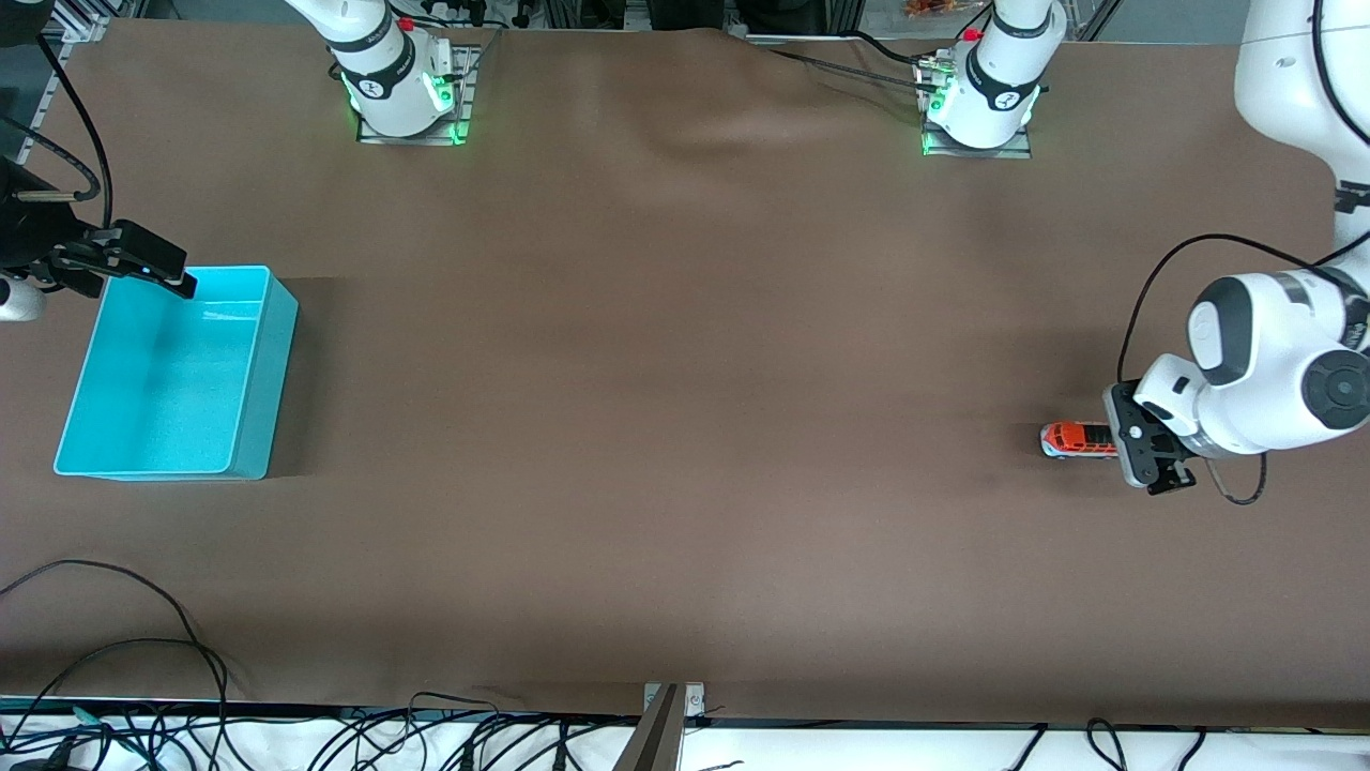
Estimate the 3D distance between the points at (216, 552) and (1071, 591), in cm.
125.1
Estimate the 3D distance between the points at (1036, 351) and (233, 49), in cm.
154.6
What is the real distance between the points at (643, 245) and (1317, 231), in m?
1.16
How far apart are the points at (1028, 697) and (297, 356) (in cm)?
121.0
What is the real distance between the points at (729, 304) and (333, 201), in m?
0.71
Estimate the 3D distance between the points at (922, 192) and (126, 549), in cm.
137.5
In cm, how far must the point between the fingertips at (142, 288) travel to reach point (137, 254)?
11.0
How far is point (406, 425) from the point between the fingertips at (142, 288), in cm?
46.1
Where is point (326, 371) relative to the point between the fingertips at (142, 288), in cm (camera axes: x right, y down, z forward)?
-6.3, 6.8, 46.0
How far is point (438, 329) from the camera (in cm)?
113.9
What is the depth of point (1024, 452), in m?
1.07
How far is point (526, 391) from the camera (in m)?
1.10
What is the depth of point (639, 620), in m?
0.99
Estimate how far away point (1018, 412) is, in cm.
109.3
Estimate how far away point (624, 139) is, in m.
1.24
